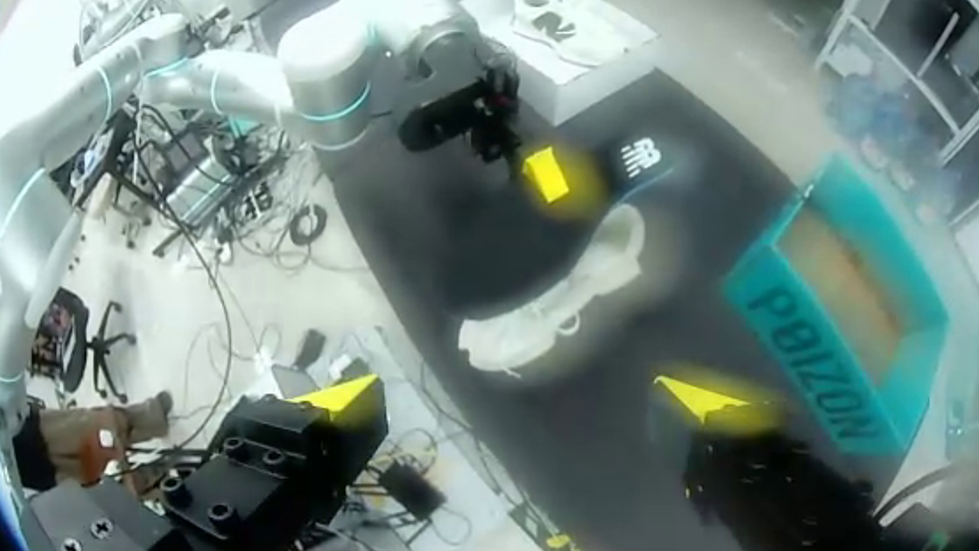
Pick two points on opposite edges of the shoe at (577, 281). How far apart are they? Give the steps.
Actual size ~ 27.6 cm
Edge pixels: (470, 363), (645, 231)
Size in pixels = sqrt((645 - 470)**2 + (363 - 231)**2) = 219 px
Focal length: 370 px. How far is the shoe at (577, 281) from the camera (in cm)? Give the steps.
Depth = focal length * actual size / size in pixels = 370 * 27.6 / 219 = 46.6 cm
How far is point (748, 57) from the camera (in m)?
1.908
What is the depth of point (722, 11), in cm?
213.2
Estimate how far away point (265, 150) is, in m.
1.553
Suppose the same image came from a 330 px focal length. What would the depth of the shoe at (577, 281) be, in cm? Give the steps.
Depth = focal length * actual size / size in pixels = 330 * 27.6 / 219 = 41.6 cm
